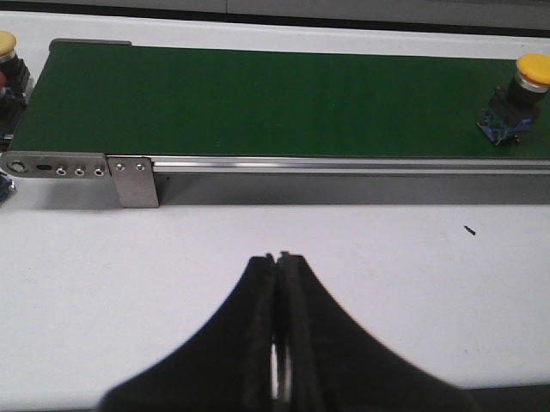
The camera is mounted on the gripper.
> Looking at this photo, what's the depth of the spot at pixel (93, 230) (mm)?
The camera is 374mm from the spot at pixel (93, 230).
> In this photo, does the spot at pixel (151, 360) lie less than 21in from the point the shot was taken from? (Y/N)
Y
